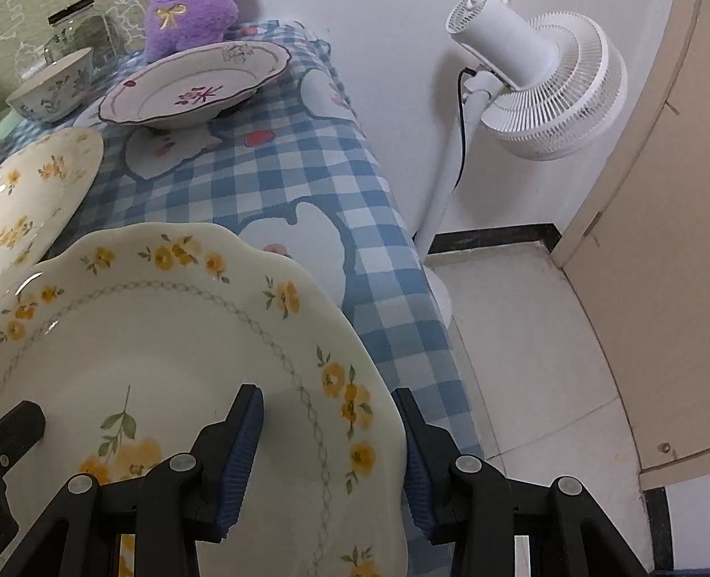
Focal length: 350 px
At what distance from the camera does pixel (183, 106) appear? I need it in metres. 0.253
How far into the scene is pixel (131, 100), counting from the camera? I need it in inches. 9.7
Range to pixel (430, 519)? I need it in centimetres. 6.6
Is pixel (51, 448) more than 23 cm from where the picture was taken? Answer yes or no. No.
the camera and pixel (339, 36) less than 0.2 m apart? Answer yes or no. No.
